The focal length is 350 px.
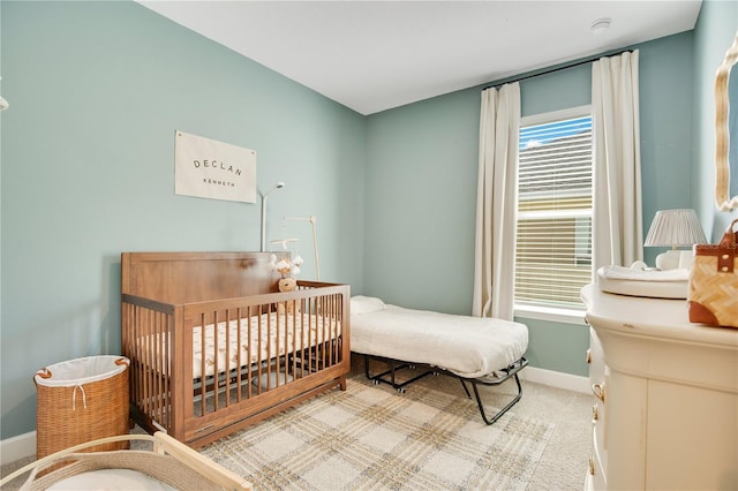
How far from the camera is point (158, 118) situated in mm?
2305

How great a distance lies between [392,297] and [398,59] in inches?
90.1

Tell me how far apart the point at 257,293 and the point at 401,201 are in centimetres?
177

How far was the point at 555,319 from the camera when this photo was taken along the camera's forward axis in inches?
112

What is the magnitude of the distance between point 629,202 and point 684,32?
3.94 ft

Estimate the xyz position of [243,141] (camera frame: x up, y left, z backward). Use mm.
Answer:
(832, 998, -2801)

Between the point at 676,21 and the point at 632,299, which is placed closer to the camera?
the point at 632,299

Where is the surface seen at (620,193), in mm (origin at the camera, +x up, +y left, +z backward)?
(374, -1797, -2504)

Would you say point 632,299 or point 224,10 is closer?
point 632,299

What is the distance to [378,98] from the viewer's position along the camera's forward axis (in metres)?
3.56

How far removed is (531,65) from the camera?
2.86 meters

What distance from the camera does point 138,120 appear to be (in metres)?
2.21

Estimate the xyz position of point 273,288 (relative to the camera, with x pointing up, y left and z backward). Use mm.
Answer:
(-367, 808, -2980)

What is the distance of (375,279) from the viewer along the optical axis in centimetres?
396

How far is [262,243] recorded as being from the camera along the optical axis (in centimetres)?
296

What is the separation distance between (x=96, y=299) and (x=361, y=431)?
173cm

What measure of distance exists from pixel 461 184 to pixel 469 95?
0.84 metres

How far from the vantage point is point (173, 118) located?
93.7 inches

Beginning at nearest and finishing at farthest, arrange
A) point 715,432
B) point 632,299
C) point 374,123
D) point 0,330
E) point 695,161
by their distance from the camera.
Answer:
point 715,432 < point 632,299 < point 0,330 < point 695,161 < point 374,123

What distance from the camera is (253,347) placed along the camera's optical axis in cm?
206

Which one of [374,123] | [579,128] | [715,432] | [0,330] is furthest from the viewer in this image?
[374,123]

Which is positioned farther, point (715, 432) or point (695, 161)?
point (695, 161)

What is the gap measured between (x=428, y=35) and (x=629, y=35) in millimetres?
1385
